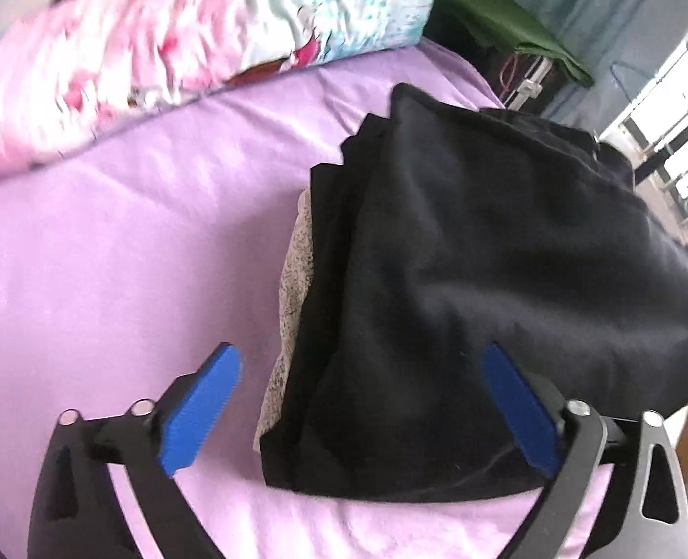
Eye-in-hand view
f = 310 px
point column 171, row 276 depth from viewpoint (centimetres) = 28
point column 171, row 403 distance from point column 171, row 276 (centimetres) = 25
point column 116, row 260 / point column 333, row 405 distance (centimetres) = 28
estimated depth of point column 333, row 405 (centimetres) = 18
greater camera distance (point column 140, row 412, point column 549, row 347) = point column 549, row 347
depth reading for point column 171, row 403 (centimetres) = 7
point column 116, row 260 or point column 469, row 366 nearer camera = point column 469, row 366
